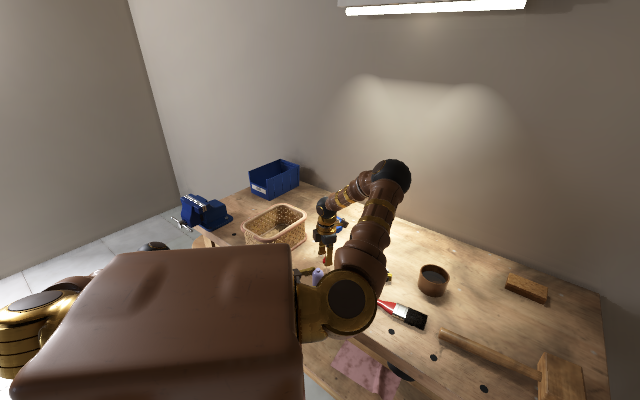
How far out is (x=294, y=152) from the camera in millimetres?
1576

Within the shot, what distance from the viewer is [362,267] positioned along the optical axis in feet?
1.547

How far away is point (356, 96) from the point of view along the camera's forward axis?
1.203 meters

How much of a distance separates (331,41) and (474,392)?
4.187 ft

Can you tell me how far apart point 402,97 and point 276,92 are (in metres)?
0.703

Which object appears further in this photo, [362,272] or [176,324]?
[362,272]

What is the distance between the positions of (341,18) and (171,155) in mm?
2138

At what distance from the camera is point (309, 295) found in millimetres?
442

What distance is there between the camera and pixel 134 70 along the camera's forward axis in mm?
2218

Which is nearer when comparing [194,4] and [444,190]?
[444,190]

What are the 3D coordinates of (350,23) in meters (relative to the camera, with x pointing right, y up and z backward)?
(0.120, 0.694, -1.097)

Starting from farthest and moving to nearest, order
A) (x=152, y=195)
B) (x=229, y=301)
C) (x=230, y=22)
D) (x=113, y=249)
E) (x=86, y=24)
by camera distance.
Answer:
1. (x=152, y=195)
2. (x=113, y=249)
3. (x=86, y=24)
4. (x=230, y=22)
5. (x=229, y=301)

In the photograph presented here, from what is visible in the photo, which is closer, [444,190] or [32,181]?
[444,190]

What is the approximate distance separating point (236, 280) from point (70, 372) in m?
0.201

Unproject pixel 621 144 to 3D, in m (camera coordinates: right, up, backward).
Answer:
(0.825, 0.152, -0.764)

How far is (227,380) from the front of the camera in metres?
0.327

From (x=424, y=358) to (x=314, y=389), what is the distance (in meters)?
0.906

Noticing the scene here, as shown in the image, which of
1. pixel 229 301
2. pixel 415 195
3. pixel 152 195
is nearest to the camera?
pixel 229 301

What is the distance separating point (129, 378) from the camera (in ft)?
1.022

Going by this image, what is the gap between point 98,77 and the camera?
205.8 cm

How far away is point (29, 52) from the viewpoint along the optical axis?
5.761 ft

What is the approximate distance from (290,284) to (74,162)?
250.3 centimetres

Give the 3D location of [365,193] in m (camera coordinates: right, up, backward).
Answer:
(0.119, 0.017, -0.730)
